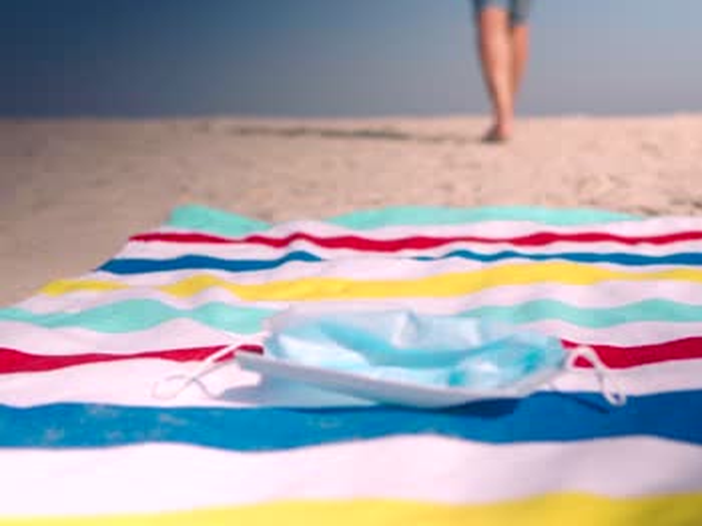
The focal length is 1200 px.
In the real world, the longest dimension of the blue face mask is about 19.5 centimeters.
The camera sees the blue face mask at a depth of 60.1 centimeters.
